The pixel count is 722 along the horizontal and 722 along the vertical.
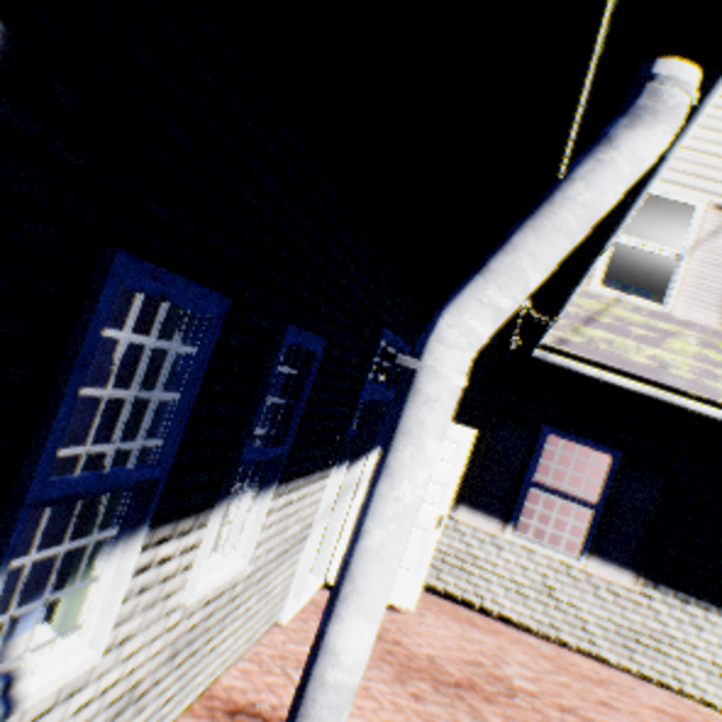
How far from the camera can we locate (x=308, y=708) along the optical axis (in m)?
1.54

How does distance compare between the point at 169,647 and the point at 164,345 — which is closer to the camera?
the point at 164,345

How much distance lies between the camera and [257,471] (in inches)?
205

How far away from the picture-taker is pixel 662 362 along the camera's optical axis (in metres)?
9.63

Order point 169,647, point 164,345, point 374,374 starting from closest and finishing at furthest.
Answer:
point 164,345 < point 169,647 < point 374,374

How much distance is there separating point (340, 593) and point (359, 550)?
0.09 metres

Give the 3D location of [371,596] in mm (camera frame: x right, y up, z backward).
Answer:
(16, -447, -1534)

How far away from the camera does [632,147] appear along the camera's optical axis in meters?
1.50

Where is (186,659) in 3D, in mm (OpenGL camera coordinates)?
(-1060, -1778, -4746)

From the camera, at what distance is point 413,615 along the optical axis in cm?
953

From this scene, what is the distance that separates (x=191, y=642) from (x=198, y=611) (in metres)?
0.24

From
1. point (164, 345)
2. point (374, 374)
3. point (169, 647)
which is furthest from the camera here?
point (374, 374)

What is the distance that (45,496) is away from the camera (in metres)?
2.35

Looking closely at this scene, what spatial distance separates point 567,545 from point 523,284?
1374cm

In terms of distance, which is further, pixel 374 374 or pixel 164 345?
pixel 374 374

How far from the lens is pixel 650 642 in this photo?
10.4 metres

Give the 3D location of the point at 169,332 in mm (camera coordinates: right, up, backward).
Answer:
(-820, 126, -3265)

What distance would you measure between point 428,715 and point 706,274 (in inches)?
269

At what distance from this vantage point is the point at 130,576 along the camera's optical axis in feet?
10.7

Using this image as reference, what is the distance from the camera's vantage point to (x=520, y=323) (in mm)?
7063

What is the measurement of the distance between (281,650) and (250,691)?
1.04m

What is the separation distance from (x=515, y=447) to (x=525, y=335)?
3899 millimetres
